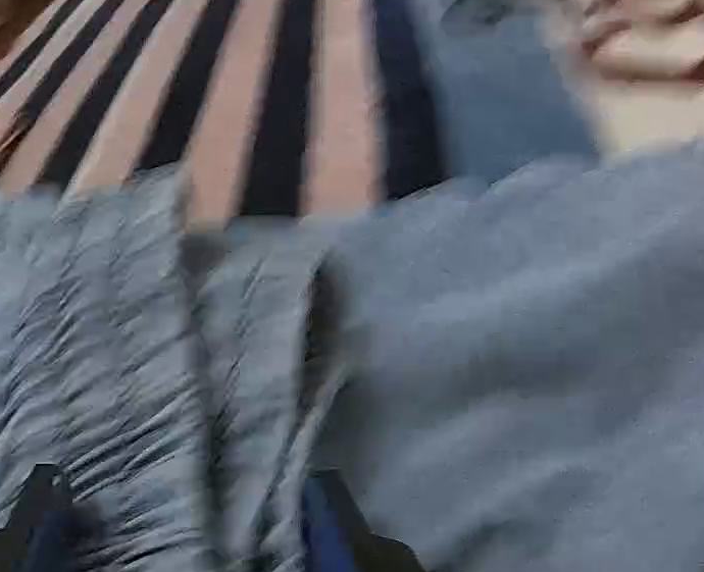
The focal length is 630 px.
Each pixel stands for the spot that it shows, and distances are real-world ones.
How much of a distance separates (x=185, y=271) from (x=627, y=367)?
118 millimetres

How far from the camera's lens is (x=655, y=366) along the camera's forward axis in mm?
148

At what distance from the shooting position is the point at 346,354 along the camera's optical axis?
0.520ft

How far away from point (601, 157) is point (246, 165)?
0.157 metres

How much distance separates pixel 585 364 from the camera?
0.149 metres

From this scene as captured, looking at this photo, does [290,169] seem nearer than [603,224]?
No

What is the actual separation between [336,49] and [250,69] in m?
0.052

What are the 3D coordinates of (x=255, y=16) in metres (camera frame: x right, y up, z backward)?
(-0.059, 0.190, -0.410)

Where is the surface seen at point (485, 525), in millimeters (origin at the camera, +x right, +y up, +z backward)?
(32, -51, -130)

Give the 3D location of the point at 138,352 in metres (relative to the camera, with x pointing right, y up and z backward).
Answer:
(-0.051, -0.016, -0.144)

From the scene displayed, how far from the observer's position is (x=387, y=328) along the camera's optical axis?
0.165 metres

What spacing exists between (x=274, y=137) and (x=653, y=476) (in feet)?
0.743

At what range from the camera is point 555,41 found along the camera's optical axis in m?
0.296

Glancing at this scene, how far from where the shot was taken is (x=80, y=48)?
478 millimetres

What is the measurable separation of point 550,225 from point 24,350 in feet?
0.509

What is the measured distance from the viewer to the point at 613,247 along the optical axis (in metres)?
0.163

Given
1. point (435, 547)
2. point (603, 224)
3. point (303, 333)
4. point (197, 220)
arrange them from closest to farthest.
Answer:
point (435, 547), point (303, 333), point (603, 224), point (197, 220)

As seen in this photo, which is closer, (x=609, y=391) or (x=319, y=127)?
(x=609, y=391)

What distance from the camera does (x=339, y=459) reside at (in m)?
0.146

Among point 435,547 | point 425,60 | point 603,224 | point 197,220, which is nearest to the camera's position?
point 435,547

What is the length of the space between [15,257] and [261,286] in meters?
0.082

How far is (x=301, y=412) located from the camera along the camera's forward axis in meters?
0.139

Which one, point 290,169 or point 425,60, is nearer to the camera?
point 290,169
